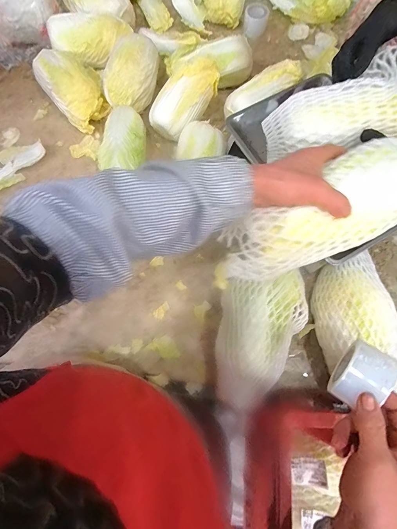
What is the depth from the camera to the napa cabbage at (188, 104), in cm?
56.8
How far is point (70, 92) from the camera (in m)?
0.568
